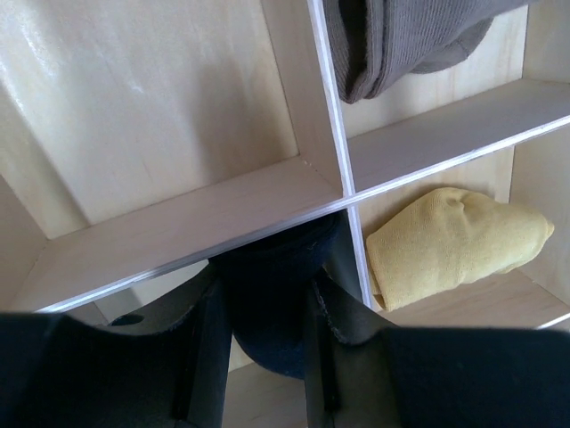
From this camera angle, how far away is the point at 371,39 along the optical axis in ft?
0.307

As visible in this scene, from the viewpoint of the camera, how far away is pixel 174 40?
11.6cm

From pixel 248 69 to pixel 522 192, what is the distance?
0.495 ft

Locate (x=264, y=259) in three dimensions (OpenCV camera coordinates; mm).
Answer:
(-6, 13, 107)

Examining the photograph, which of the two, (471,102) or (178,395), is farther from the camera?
(471,102)

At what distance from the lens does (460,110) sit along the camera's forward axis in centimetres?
14.3

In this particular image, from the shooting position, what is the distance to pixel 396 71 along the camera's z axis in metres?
0.104

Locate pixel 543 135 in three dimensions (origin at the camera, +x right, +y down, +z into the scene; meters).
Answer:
(0.118, -0.036, 0.156)

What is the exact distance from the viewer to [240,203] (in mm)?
122

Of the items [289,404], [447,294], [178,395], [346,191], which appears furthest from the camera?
[447,294]

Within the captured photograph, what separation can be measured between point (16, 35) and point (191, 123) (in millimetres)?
57

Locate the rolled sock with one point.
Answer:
[272, 308]

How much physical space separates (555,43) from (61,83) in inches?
7.23

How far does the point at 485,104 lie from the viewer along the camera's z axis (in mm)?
141

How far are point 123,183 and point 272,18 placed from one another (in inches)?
3.14

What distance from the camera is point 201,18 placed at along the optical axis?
0.115m

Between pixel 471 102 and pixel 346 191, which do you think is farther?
pixel 471 102

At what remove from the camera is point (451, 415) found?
2.9cm
